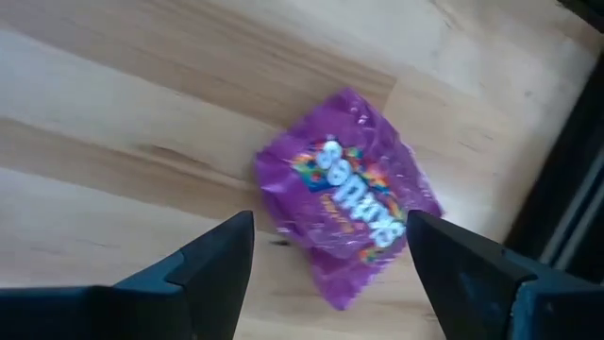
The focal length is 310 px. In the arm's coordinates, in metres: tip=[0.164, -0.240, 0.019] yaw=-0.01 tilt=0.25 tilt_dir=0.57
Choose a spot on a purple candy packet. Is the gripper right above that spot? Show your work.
Purple candy packet: pixel (343, 179)
Where the gripper would land: (323, 203)
Offset right in the image ≈ 0.009 m
Offset up in the image ≈ 0.010 m
Image right, in the arm's axes = (cos(yaw), sin(yaw)) = (cos(-0.01), sin(-0.01)) = (1.000, -0.010)
Image up, in the arm's axes = (-sin(yaw), cos(yaw)) = (0.010, 1.000)
Move = offset right × image right + offset up × image up = 0.009 × (1.000, -0.010) + 0.010 × (0.010, 1.000) = (0.009, 0.010) m
Goal = tip + move = (0.164, -0.240) + (0.009, 0.010) = (0.173, -0.230) m
Distance to move = √(0.009² + 0.010²) = 0.013 m
Lined up (within 0.02 m)? 0.013 < 0.02, so yes
